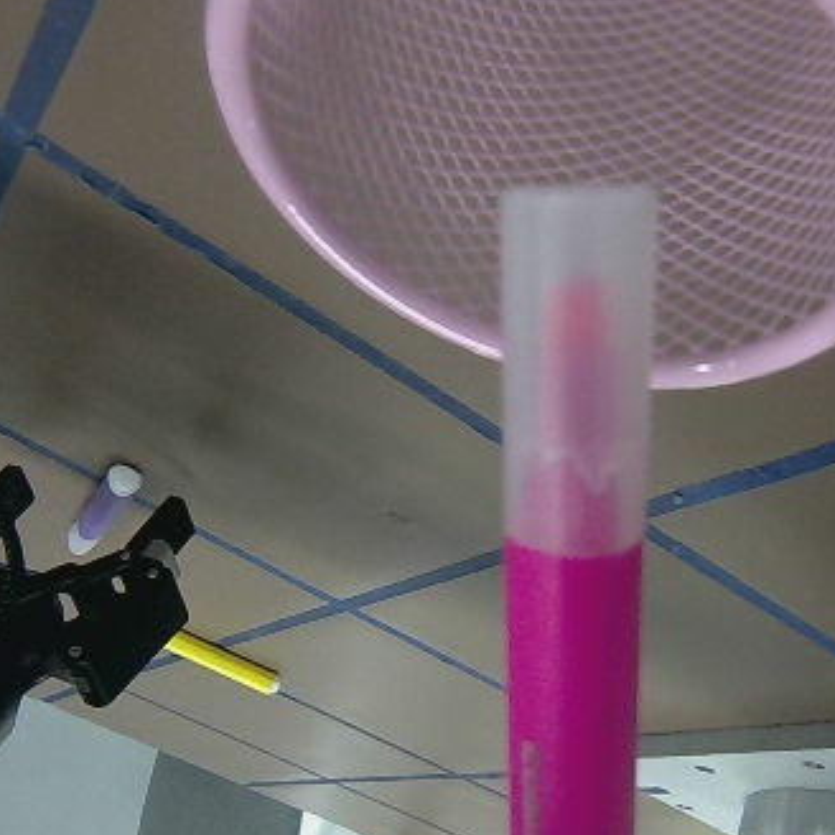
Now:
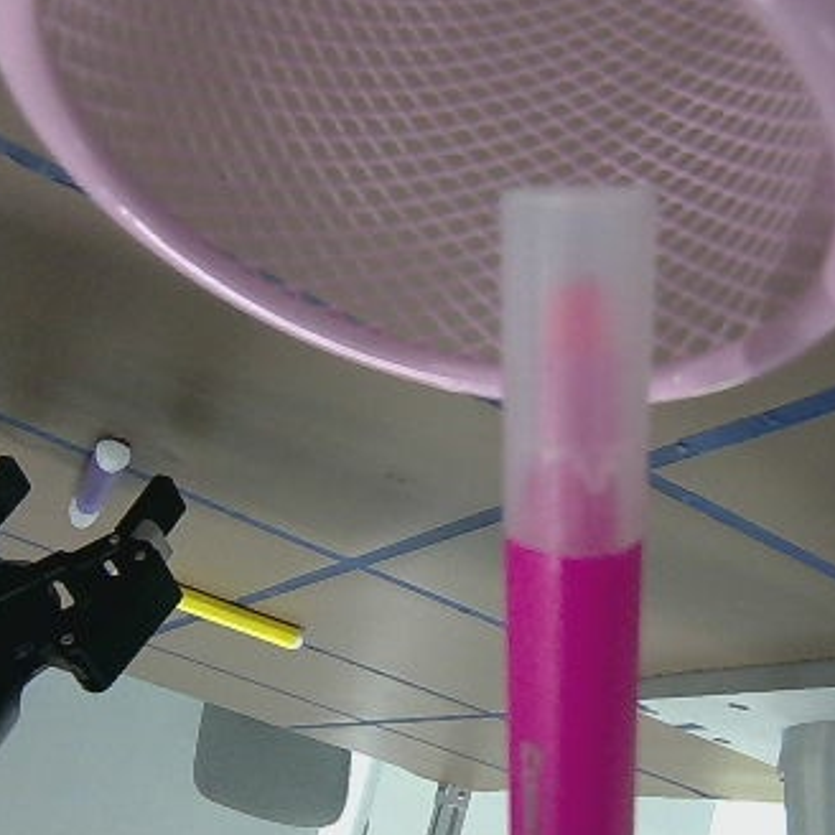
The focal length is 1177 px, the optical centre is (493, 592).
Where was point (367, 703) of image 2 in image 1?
[332, 759]
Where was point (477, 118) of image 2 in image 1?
[565, 143]
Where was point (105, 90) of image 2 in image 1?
[278, 82]
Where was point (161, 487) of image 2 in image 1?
[173, 509]
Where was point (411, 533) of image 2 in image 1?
[404, 575]
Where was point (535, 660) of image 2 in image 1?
moved
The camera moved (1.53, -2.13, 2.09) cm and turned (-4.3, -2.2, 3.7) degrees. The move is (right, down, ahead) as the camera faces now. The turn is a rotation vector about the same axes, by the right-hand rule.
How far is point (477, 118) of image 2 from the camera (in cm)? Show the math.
In image 1: (565, 143)
Lens distortion: small
With the camera's turn undone = (565, 143) rotated by (4.3, 2.2, -3.7) degrees = (580, 32)
Parallax in x = 580 - 477 = 103 px
Pixels from centre = 580 - 493 = 87 px
Depth = (focal length · move right - pixels from centre · move ahead) / parallax = (1177 · 1.53 - 87 · 2.09) / 103 = (1800.81 - 181.83) / 103 = 1618.98 / 103 = 15.7 cm
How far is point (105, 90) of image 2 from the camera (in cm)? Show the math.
In image 1: (278, 82)
Lens distortion: small
With the camera's turn undone = (278, 82) rotated by (4.3, 2.2, -3.7) degrees = (281, -8)
Parallax in x = 281 - 105 = 176 px
Pixels from centre = 281 - 493 = -212 px
Depth = (focal length · move right - pixels from centre · move ahead) / parallax = (1177 · 1.53 - (-212) · 2.09) / 176 = (1800.81 - (-443.08)) / 176 = 2243.89 / 176 = 12.7 cm
